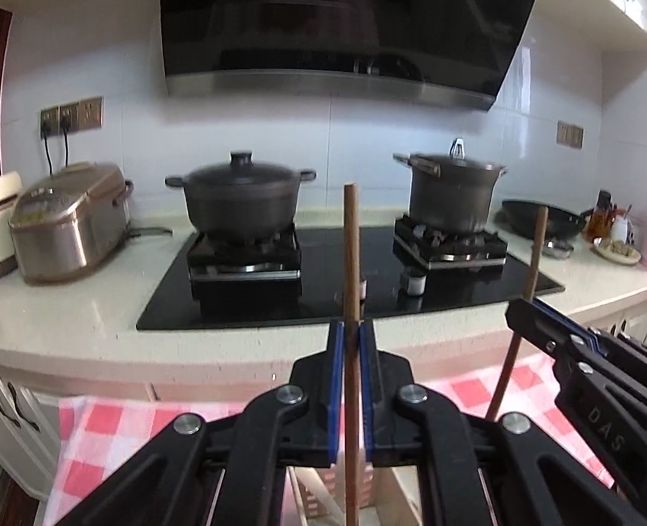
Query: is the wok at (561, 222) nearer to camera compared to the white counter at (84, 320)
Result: No.
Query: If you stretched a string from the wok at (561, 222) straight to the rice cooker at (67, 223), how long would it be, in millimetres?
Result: About 1270 millimetres.
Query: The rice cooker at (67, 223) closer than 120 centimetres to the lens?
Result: Yes.
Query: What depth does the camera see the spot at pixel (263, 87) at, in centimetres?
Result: About 72.1 centimetres.
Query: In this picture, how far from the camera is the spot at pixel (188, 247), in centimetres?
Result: About 73.7 centimetres.
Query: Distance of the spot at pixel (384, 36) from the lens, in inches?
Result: About 25.2 inches.
